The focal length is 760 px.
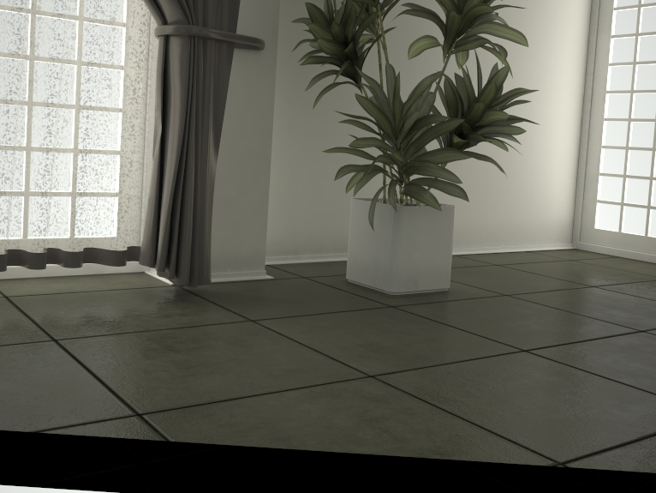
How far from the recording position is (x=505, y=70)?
2.98 m

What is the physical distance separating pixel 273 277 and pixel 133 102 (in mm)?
956

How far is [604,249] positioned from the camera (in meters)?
4.65

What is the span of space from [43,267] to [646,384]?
1.90 m

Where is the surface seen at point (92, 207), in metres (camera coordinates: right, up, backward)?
(-0.84, 0.14, -2.71)

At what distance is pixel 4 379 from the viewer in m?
1.76

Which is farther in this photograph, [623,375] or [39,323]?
[39,323]

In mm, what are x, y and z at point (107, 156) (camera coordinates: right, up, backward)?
(-788, 321, -2691)

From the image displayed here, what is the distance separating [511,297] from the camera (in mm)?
3111

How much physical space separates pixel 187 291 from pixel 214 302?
19 centimetres

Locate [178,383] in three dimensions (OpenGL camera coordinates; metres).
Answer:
(-0.35, -0.32, -1.80)

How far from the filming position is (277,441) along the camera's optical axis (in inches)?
59.3

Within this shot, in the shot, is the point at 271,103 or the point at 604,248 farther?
the point at 604,248

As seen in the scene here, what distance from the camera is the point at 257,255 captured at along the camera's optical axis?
3.16m

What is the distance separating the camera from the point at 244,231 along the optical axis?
3110 mm

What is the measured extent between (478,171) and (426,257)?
1.38m

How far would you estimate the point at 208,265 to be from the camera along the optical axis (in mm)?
2815

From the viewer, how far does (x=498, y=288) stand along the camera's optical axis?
3284mm

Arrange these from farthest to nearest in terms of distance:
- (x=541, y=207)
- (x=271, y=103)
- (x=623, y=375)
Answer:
(x=541, y=207) > (x=271, y=103) > (x=623, y=375)

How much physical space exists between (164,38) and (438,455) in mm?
1709

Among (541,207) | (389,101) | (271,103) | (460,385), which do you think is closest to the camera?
(460,385)

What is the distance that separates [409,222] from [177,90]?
104cm

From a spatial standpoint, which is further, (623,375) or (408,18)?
(408,18)
